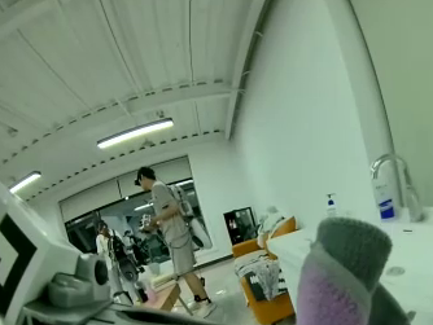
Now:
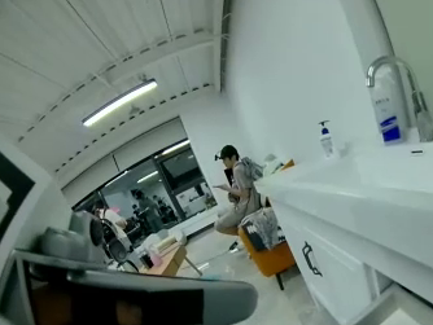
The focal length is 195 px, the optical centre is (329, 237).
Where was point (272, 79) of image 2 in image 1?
[283, 142]
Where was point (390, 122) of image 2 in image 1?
[387, 204]
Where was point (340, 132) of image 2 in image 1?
[343, 204]
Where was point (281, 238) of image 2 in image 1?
[283, 290]
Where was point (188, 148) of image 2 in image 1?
[191, 187]
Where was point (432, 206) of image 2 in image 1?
[414, 306]
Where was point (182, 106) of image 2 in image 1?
[191, 147]
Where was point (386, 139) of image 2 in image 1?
[383, 216]
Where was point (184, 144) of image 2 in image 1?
[188, 183]
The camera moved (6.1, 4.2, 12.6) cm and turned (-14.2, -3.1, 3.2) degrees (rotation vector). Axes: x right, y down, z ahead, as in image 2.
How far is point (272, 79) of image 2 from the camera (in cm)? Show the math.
Match in image 1: (283, 142)
Lens distortion: too large to triangulate
Estimated depth ≈ 128.6 cm
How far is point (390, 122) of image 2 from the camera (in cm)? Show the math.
Match in image 1: (387, 204)
Lens distortion: too large to triangulate
Estimated depth ≈ 55.5 cm
